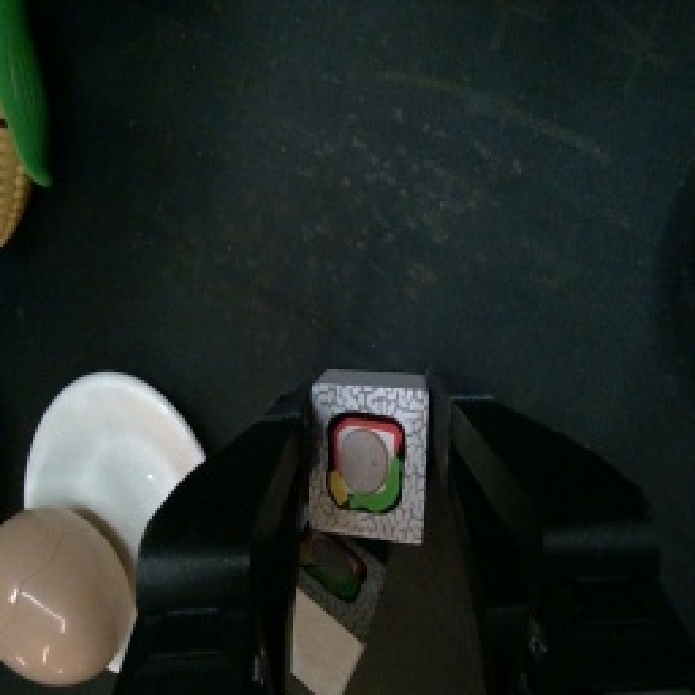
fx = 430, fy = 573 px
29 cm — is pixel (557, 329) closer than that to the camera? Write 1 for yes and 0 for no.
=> 1
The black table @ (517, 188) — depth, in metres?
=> Approx. 0.135 m.
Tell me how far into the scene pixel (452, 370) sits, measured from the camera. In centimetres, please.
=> Approx. 14.5 cm.
